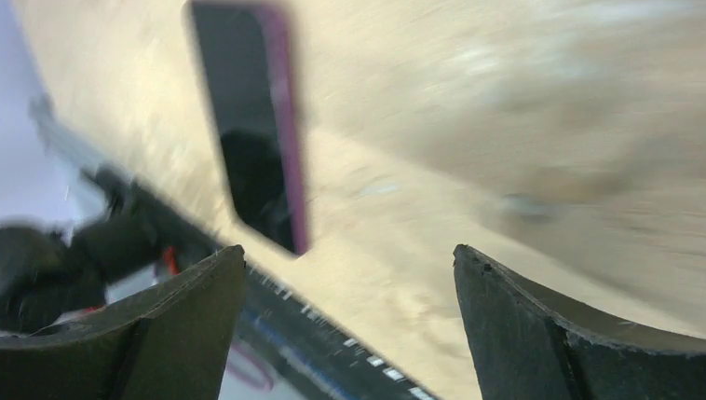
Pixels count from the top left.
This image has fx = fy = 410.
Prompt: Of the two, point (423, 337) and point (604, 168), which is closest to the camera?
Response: Point (604, 168)

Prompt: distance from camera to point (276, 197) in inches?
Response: 9.4 inches

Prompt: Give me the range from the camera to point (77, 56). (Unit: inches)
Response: 14.5 inches

